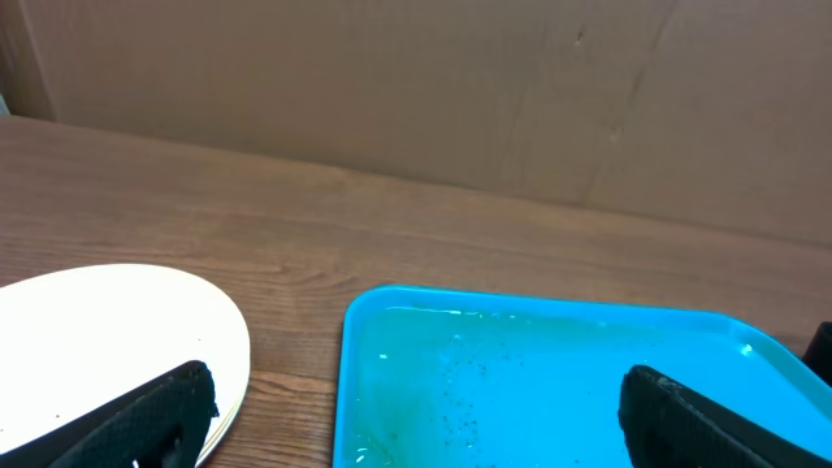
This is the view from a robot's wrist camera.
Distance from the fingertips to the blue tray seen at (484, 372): twenty-four centimetres.
